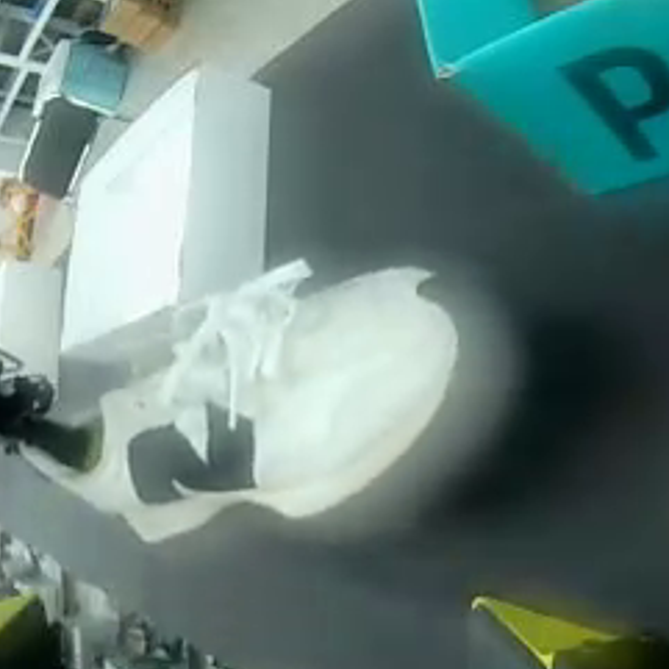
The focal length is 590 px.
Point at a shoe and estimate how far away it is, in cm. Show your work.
Pixel: (292, 401)
Opposite edges: (197, 329), (346, 502)
Size in pixels = sqrt((346 - 197)**2 + (502 - 329)**2) = 228 px
Actual size ~ 11.4 cm
Distance from the camera = focal length * actual size / size in pixels = 590 * 11.4 / 228 = 29.5 cm
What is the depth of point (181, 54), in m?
2.768
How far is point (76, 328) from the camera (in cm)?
79.0
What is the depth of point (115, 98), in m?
3.432
